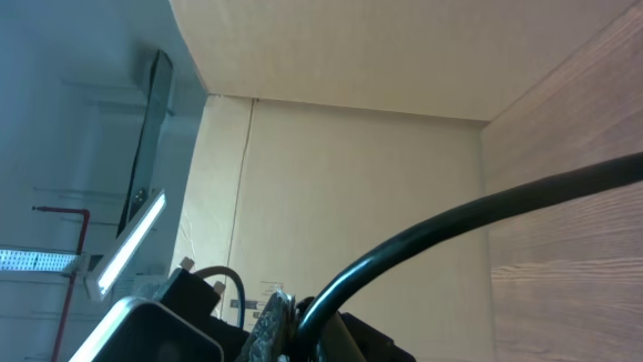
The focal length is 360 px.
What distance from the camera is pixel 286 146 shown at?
1016 mm

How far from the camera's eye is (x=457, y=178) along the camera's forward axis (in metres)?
1.010

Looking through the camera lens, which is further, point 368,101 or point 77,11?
point 77,11

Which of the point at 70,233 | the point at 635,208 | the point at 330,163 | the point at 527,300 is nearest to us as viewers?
the point at 635,208

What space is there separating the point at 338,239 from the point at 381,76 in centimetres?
42.9

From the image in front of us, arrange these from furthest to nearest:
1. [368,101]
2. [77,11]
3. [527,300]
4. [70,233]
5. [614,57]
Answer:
[70,233]
[77,11]
[368,101]
[527,300]
[614,57]

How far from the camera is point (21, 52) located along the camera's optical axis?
7.876ft

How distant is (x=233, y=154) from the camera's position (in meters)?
1.008

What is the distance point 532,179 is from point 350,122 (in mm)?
478

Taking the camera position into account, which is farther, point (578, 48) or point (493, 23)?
point (578, 48)

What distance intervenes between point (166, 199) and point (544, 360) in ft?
10.804

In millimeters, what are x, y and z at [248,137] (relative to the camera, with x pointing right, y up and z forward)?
(-208, 125, 1022)

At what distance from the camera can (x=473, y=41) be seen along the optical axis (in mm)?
665

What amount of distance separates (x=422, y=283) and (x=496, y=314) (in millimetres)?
183

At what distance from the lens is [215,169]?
3.274 ft

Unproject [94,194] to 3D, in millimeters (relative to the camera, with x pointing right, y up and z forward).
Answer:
(-2080, -127, 3206)

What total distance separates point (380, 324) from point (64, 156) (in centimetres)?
305.1

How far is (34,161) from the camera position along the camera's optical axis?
2617 mm

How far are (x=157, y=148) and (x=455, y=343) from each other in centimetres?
334.9

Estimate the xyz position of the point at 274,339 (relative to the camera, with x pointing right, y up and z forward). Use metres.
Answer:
(-0.009, -0.030, 0.069)

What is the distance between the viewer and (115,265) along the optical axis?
279.4cm

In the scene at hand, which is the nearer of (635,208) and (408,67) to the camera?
(635,208)

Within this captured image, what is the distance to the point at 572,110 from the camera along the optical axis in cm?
67.9
